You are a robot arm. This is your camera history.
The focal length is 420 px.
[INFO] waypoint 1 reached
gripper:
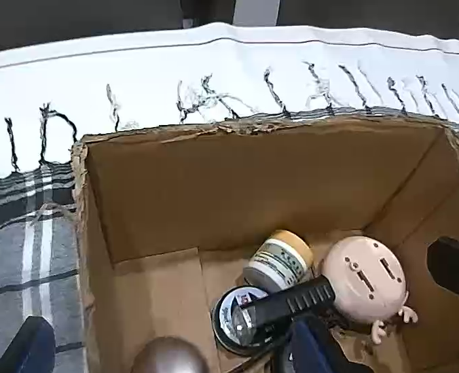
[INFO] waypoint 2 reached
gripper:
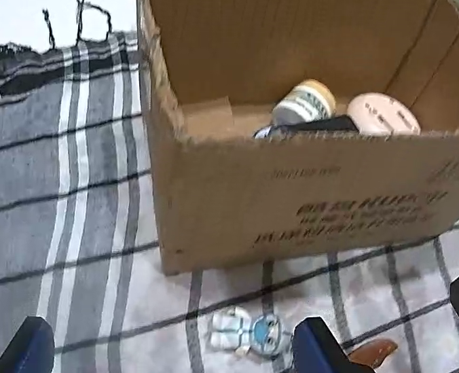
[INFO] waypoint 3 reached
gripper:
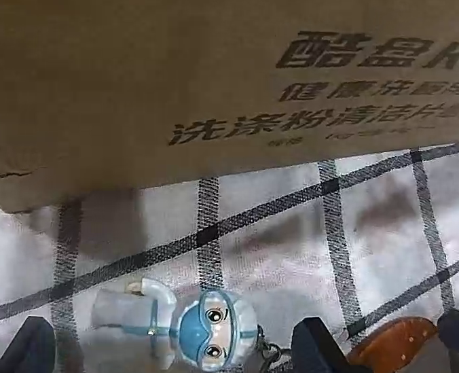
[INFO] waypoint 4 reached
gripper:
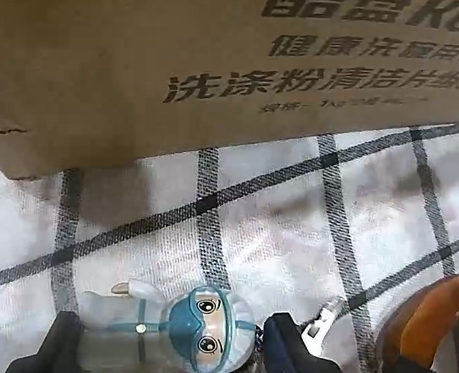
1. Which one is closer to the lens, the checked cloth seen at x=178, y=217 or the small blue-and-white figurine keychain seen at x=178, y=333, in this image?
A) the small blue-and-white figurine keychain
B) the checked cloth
A) the small blue-and-white figurine keychain
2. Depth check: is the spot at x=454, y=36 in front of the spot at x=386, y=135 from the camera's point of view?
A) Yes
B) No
A) Yes
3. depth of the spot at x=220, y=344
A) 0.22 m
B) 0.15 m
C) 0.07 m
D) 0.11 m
D) 0.11 m
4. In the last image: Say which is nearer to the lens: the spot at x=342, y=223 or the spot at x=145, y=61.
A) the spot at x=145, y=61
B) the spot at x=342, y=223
A) the spot at x=145, y=61
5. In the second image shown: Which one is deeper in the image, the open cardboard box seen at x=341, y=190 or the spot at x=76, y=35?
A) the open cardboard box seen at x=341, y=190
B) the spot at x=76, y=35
B) the spot at x=76, y=35
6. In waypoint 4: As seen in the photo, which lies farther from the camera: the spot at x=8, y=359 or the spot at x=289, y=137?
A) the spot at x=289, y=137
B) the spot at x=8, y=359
A) the spot at x=289, y=137
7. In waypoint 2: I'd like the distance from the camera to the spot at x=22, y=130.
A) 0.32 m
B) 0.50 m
A) 0.32 m
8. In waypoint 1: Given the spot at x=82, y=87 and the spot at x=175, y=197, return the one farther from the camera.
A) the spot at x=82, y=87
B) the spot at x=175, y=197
A) the spot at x=82, y=87
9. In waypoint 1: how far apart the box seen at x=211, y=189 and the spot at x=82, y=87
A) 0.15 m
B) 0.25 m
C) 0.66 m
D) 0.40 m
B) 0.25 m
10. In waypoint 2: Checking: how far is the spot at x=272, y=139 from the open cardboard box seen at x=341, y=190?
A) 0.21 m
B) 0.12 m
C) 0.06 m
C) 0.06 m
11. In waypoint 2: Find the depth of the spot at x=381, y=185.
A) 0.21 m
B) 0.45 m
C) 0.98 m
A) 0.21 m
